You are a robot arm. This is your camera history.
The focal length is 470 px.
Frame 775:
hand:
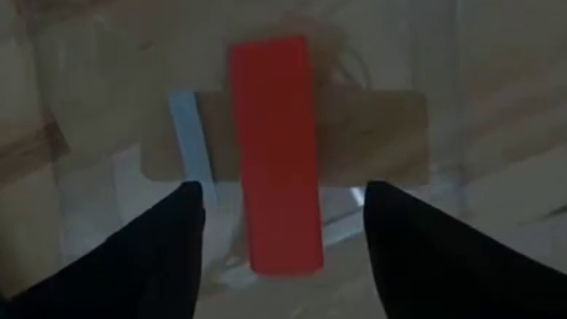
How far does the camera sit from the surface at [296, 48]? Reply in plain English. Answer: The camera is separated from the surface at [296, 48] by 5.8 inches.
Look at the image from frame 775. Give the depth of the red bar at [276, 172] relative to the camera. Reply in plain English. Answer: The estimated depth of the red bar at [276, 172] from the camera is 6.1 inches.
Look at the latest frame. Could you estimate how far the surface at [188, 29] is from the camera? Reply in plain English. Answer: The range from the camera to the surface at [188, 29] is 6.3 inches.
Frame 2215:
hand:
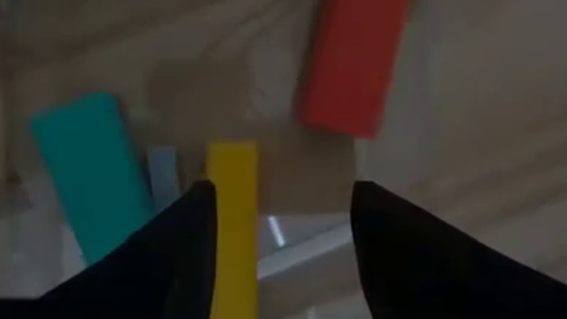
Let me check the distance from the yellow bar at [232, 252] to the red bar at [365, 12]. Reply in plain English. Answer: Measured point to point, the yellow bar at [232, 252] and the red bar at [365, 12] are 3.3 inches apart.
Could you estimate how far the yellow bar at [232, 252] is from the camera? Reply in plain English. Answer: The yellow bar at [232, 252] sits 5.3 inches from the camera.
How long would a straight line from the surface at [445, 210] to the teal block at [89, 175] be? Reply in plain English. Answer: The 3D distance between the surface at [445, 210] and the teal block at [89, 175] comes to 5.0 inches.
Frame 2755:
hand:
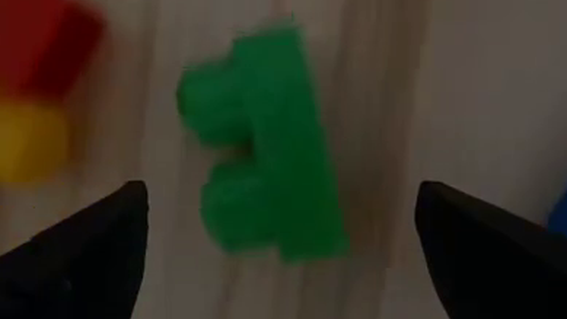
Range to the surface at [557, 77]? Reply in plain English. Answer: The depth of the surface at [557, 77] is 6.3 inches.
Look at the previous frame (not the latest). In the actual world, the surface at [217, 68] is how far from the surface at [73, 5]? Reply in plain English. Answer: The vector from the surface at [217, 68] to the surface at [73, 5] has a length of 2.1 inches.
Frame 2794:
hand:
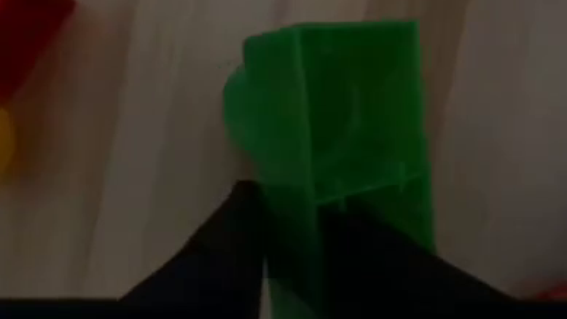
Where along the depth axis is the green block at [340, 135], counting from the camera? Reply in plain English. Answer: In camera coordinates, the green block at [340, 135] has a depth of 3.9 inches.
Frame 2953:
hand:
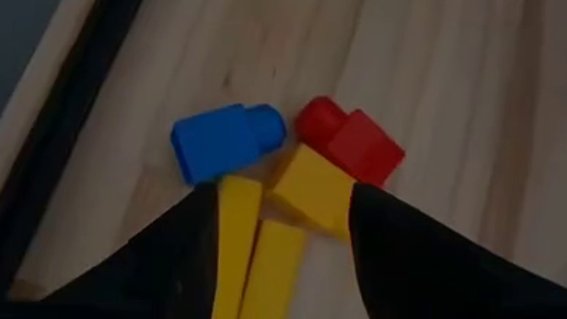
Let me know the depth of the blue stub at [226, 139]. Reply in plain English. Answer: From the viewpoint of this photo, the blue stub at [226, 139] is 9.5 inches away.
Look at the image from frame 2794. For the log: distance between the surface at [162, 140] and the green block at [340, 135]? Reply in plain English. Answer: The distance separating the surface at [162, 140] and the green block at [340, 135] is roughly 2.0 inches.
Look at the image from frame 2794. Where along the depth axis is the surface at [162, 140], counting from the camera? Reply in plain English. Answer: The camera's distance to the surface at [162, 140] comes out to 4.9 inches.
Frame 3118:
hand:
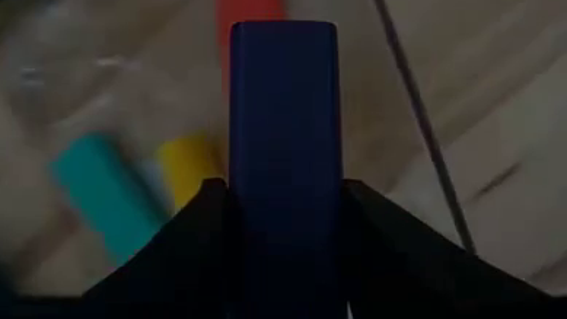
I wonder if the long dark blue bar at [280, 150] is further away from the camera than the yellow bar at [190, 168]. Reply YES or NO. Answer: NO
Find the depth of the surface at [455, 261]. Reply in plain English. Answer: The surface at [455, 261] has a depth from the camera of 2.8 inches.
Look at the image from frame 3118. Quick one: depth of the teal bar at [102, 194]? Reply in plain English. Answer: The distance from the camera to the teal bar at [102, 194] is 7.7 inches.
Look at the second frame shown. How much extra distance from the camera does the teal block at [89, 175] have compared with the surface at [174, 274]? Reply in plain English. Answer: From the camera, the teal block at [89, 175] is more distant than the surface at [174, 274] by 3.0 inches.
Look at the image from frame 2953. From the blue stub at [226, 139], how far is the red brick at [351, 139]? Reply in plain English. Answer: The distance separating the blue stub at [226, 139] and the red brick at [351, 139] is roughly 2.7 inches.
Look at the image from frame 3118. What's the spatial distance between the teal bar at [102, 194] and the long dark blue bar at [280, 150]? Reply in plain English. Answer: In the real scene, the teal bar at [102, 194] and the long dark blue bar at [280, 150] are separated by 5.0 inches, point to point.
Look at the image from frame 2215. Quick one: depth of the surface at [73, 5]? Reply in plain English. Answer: The surface at [73, 5] is at a depth of 5.8 inches.
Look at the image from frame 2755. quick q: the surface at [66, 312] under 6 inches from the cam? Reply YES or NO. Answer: YES
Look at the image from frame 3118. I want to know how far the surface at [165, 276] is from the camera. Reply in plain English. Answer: From the lens, the surface at [165, 276] is about 2.5 inches away.
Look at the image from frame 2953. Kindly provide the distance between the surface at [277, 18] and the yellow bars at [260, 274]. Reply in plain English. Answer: distance from the surface at [277, 18] to the yellow bars at [260, 274] is roughly 6.2 inches
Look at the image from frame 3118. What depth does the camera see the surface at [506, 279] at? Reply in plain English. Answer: The surface at [506, 279] is at a depth of 2.7 inches.
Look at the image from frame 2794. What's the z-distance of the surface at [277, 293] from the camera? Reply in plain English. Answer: The surface at [277, 293] is at a depth of 4.0 inches.
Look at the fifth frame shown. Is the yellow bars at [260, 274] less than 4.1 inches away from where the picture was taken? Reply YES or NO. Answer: NO
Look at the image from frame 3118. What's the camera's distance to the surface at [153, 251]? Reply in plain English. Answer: From the lens, the surface at [153, 251] is about 2.8 inches away.
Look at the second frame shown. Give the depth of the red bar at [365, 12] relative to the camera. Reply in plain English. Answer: The red bar at [365, 12] sits 5.9 inches from the camera.
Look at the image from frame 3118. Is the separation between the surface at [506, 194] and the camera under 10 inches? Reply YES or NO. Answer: YES
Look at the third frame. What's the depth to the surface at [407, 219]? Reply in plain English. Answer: In camera coordinates, the surface at [407, 219] has a depth of 6.3 inches.
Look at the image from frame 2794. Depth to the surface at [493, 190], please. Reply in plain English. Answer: The scene depth at the surface at [493, 190] is 5.3 inches.
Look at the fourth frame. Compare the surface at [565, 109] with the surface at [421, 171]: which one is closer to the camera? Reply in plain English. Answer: For the surface at [565, 109] versus the surface at [421, 171], closer to the camera is the surface at [421, 171].
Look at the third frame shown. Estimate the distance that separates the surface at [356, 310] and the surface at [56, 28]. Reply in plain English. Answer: A string stretched from the surface at [356, 310] to the surface at [56, 28] would measure 5.0 inches.
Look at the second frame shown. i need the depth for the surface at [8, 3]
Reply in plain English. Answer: From where the picture was taken, the surface at [8, 3] is about 5.7 inches away.
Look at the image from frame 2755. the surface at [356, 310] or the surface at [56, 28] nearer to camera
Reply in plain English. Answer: Of the surface at [56, 28] and the surface at [356, 310], the one nearer the lens is the surface at [56, 28].
